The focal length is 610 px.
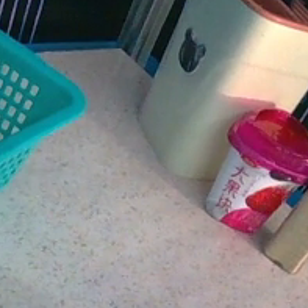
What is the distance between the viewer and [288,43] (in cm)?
59.1

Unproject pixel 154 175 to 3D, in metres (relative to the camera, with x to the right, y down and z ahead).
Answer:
(0.001, 0.025, 0.656)

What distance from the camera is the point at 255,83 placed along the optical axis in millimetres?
615

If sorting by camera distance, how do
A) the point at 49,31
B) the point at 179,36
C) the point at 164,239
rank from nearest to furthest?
the point at 164,239 < the point at 179,36 < the point at 49,31

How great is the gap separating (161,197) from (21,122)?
16.9 cm

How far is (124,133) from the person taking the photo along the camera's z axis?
2.298 ft

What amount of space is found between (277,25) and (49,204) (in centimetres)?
26.4

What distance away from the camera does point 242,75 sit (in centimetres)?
60.4

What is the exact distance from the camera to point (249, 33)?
57.9 centimetres

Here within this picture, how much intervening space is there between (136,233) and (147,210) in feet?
0.134

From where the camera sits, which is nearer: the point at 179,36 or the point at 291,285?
the point at 291,285

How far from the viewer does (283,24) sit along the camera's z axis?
22.58 inches

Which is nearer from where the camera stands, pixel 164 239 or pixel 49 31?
pixel 164 239

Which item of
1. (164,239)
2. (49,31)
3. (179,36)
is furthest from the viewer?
(49,31)

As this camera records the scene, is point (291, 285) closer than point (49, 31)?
Yes

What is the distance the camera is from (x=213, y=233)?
24.33 inches

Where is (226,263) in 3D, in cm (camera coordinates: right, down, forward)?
(7.1, 10.8, 58.9)

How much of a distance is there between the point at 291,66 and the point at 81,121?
232 mm

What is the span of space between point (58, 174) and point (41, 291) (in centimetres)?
15.1

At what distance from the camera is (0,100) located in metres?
0.541

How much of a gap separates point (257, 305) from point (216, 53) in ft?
0.807

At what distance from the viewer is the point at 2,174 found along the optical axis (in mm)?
497

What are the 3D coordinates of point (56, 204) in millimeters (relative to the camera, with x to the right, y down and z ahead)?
(-88, 47, 560)
